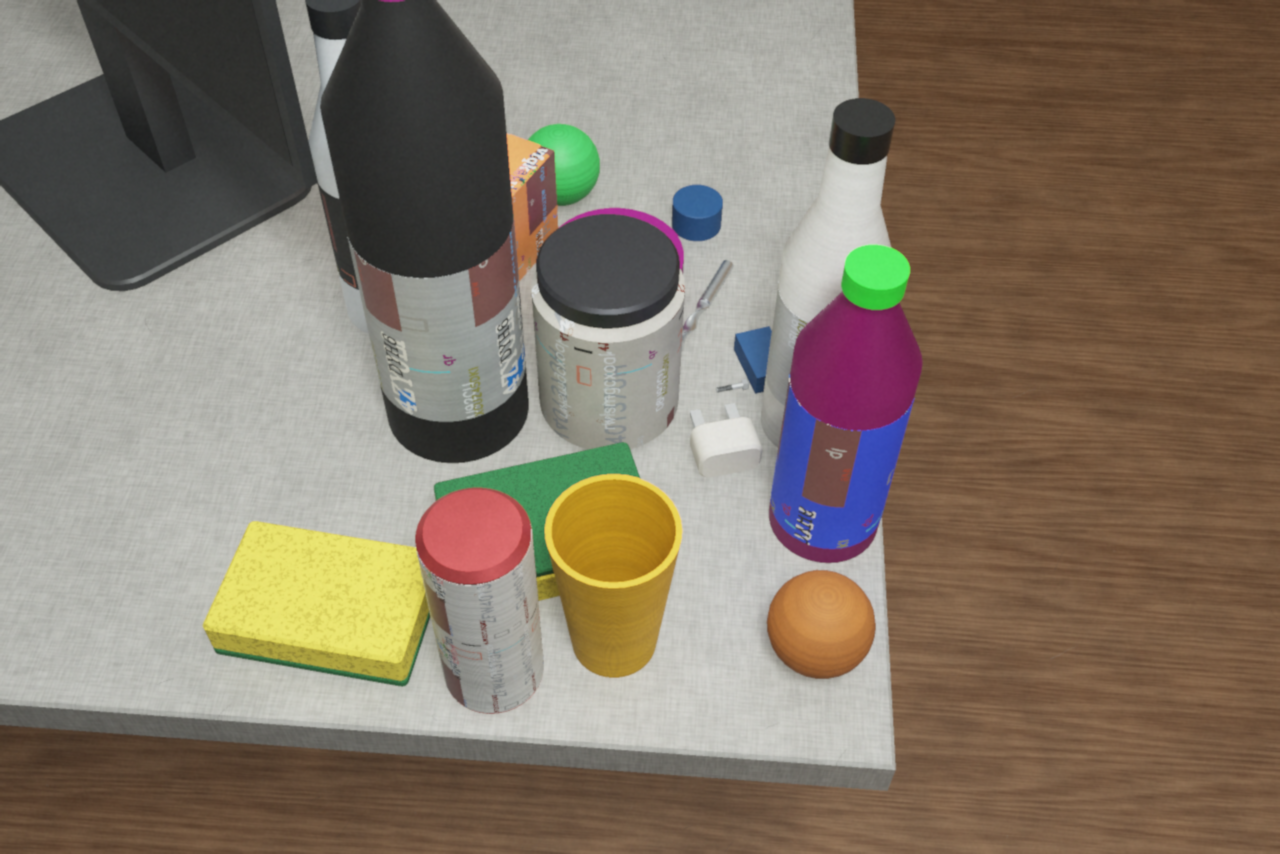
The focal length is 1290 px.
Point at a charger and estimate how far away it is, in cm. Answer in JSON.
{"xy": [724, 444], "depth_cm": 75.7}
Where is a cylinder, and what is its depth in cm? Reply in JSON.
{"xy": [697, 212], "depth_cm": 88.7}
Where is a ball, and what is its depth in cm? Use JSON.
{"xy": [570, 160], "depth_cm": 88.1}
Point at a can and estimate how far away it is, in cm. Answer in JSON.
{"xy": [482, 597], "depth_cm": 58.1}
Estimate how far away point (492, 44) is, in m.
1.045
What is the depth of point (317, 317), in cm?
85.1
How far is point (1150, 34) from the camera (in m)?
2.157
